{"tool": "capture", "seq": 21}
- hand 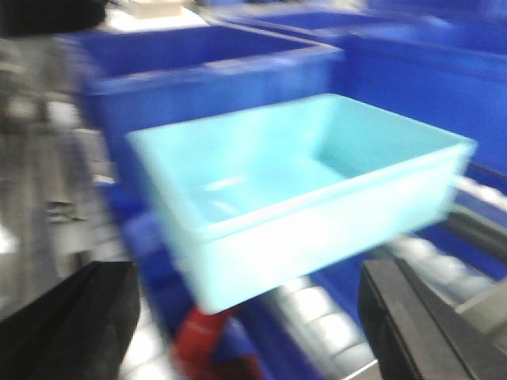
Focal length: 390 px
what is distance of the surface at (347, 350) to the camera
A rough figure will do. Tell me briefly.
I'd say 371 mm.
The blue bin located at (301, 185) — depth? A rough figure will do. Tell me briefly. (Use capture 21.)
Its depth is about 543 mm.
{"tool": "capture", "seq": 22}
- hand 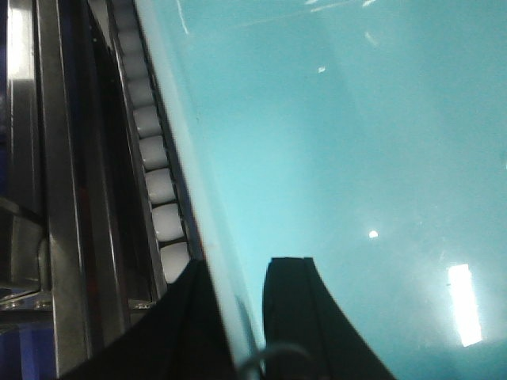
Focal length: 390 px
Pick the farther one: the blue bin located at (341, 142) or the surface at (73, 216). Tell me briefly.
The farther one is the surface at (73, 216).
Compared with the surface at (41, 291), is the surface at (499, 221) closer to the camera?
Yes
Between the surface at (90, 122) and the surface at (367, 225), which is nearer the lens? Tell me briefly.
Closer: the surface at (367, 225)
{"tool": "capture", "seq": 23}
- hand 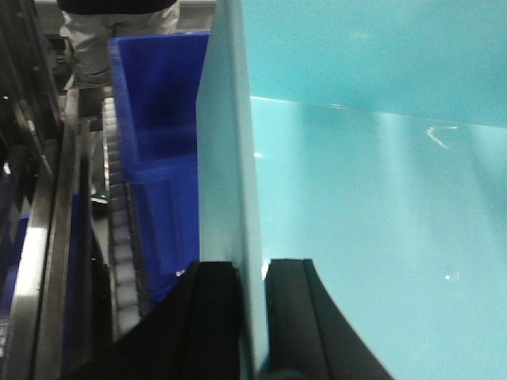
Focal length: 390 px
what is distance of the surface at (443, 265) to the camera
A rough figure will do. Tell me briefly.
Maybe 233 mm.
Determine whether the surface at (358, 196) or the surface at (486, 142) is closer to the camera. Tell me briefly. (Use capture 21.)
The surface at (358, 196) is closer.
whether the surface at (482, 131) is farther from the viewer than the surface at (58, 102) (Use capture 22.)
No
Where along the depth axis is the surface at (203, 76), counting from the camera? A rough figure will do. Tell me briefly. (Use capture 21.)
It's 503 mm away.
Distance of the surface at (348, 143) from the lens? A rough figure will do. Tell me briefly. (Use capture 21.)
Estimated at 563 mm.
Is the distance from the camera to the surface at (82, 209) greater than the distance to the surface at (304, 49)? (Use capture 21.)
No
